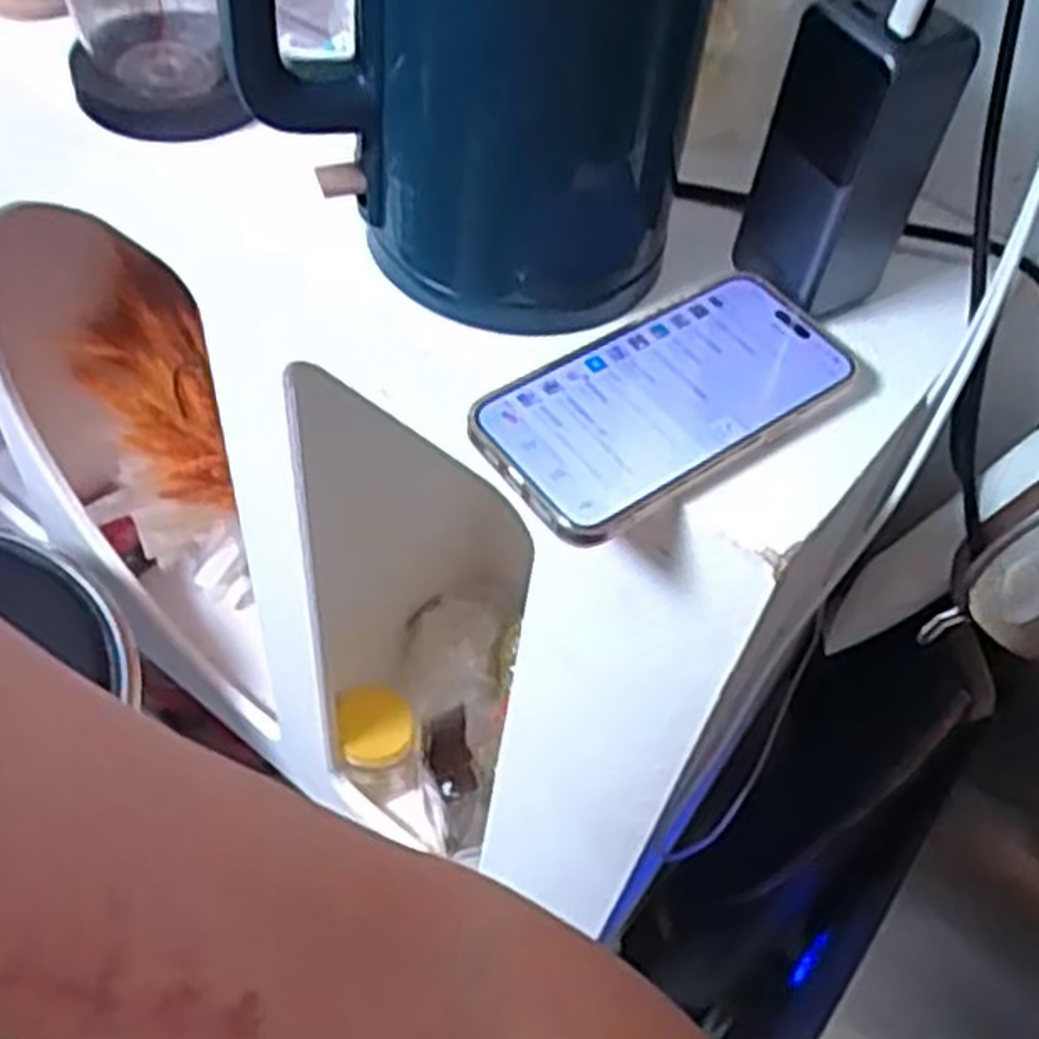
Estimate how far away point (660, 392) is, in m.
0.442
